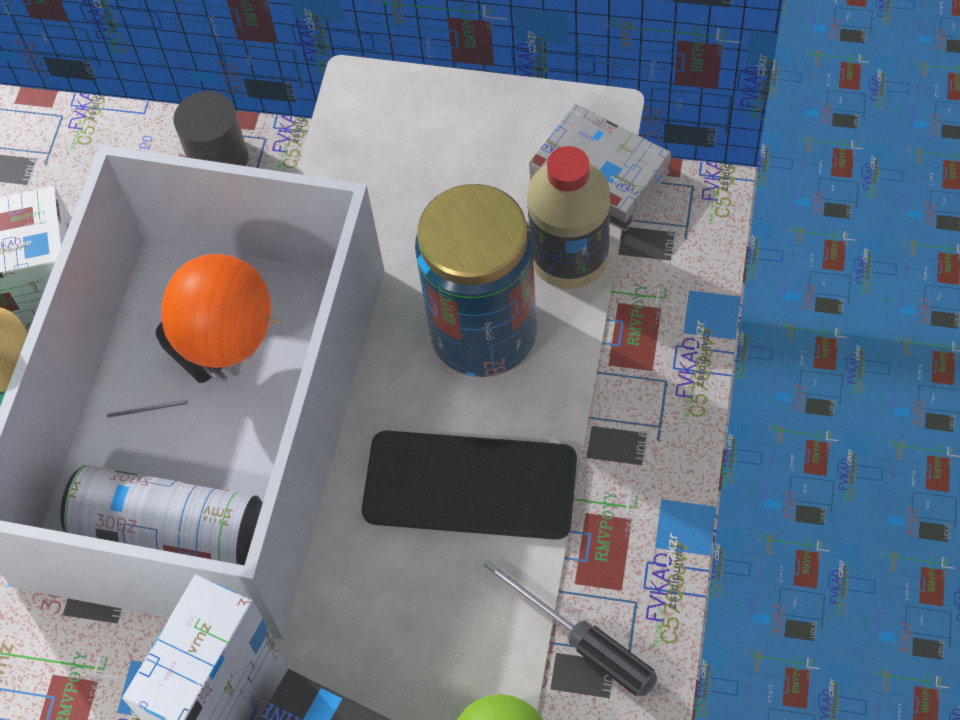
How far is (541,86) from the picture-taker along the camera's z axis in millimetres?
1360

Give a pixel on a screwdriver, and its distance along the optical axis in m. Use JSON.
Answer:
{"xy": [595, 645], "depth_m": 1.119}

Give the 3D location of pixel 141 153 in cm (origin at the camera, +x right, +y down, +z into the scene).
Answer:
(-24.4, -14.9, 120.4)

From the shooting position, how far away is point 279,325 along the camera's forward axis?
1266 millimetres

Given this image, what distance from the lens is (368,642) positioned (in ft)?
3.770

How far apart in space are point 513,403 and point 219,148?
12.15 inches

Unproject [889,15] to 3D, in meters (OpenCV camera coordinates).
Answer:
(0.597, -0.502, 2.434)

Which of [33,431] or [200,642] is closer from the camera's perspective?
[200,642]

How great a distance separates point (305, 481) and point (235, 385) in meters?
0.135

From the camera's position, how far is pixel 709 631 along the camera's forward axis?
2.018 metres

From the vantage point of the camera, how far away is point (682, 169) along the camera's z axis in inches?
51.89

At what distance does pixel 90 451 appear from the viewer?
1.226 metres

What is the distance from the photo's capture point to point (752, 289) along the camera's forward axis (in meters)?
2.235

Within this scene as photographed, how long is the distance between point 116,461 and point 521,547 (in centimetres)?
30.4

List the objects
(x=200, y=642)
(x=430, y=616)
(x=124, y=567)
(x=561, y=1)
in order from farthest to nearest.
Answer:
(x=561, y=1)
(x=430, y=616)
(x=124, y=567)
(x=200, y=642)

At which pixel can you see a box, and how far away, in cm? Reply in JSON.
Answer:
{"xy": [614, 156], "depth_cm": 129.1}

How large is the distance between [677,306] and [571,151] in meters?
0.159

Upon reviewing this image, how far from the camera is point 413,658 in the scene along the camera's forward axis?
1.142 m

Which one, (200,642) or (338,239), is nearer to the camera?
(200,642)
